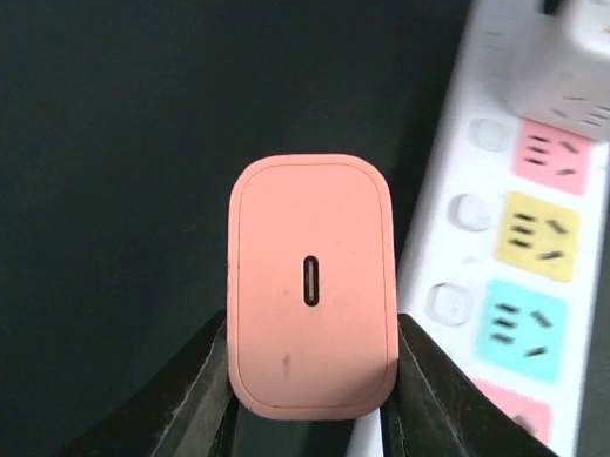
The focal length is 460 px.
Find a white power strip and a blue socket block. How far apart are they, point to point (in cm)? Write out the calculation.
White power strip: pixel (498, 271), depth ≈ 19.6 cm
Blue socket block: pixel (522, 333), depth ≈ 18.7 cm
Offset across the image ≈ 2.4 cm
Depth offset = 19.6 - 18.7 = 0.9 cm
Straight-line distance = sqrt(offset across the image^2 + depth offset^2) = sqrt(2.4^2 + 0.9^2) = 2.6 cm
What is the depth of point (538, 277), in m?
0.20
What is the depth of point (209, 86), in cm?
25.9
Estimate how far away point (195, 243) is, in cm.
22.7
